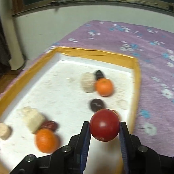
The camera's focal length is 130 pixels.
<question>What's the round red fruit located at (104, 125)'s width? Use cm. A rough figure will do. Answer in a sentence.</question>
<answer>The round red fruit located at (104, 125) is roughly 3 centimetres across.</answer>
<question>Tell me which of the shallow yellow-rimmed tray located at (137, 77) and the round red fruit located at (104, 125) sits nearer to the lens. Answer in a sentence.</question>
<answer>Between the shallow yellow-rimmed tray located at (137, 77) and the round red fruit located at (104, 125), the one that comes first in depth is the round red fruit.</answer>
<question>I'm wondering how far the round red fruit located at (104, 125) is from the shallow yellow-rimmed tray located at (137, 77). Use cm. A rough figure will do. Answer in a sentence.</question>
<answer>The round red fruit located at (104, 125) lies at a distance from the shallow yellow-rimmed tray located at (137, 77) of about 14 centimetres.</answer>
